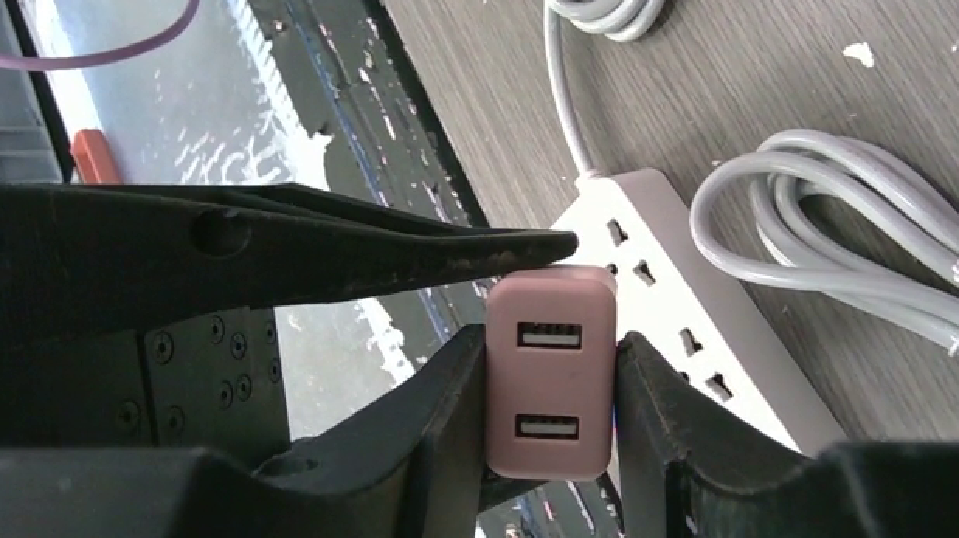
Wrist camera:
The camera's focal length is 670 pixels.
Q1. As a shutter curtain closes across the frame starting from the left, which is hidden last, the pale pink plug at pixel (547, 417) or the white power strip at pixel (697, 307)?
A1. the white power strip

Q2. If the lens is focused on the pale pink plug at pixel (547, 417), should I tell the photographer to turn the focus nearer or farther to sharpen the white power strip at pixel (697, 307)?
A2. farther

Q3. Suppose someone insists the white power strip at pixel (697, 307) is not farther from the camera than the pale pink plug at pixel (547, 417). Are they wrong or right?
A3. wrong

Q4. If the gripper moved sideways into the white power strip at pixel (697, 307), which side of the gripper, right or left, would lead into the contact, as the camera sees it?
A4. right

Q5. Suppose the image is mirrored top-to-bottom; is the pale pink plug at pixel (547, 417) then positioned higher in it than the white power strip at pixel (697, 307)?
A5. yes

